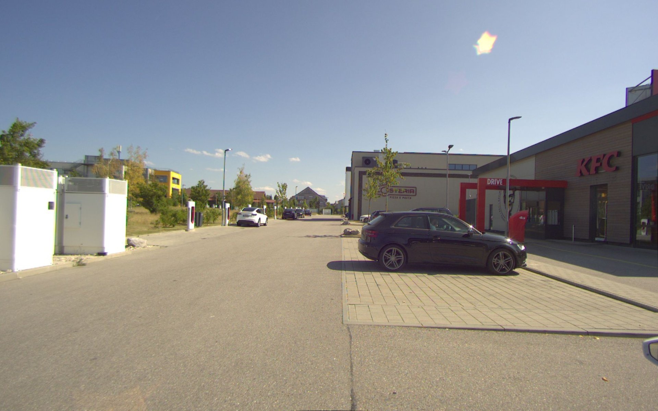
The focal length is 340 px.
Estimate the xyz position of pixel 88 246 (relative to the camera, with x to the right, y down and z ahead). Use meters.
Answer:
(-7.31, 1.13, 10.17)

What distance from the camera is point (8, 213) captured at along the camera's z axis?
735cm

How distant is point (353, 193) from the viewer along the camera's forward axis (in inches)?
1766

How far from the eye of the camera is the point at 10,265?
7.37 metres

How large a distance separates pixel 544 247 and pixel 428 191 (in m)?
31.4

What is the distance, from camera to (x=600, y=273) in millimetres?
8257

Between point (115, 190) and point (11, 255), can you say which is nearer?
point (11, 255)

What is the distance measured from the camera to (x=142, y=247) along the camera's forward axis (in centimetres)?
1202

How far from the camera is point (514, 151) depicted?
83.8 ft

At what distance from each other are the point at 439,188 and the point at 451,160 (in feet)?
19.8

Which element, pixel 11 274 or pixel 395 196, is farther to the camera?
pixel 395 196

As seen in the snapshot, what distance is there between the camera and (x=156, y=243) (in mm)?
13042

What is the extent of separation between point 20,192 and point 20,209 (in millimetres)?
351

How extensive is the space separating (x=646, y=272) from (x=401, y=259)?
6.21 metres

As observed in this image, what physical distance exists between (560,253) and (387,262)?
278 inches

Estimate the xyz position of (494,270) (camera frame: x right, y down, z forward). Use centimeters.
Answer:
(384, 142, 798)

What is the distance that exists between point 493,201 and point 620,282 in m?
24.4

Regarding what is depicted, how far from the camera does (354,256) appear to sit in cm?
998

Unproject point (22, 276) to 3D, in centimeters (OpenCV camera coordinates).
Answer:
(-664, 141, 725)

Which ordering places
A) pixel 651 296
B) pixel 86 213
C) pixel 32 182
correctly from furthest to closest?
pixel 86 213 > pixel 32 182 > pixel 651 296

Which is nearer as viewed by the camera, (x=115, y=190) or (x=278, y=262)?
(x=278, y=262)

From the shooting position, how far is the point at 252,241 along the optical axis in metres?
14.1

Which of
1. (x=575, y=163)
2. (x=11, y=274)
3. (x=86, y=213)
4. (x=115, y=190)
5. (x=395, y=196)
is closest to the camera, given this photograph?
(x=11, y=274)
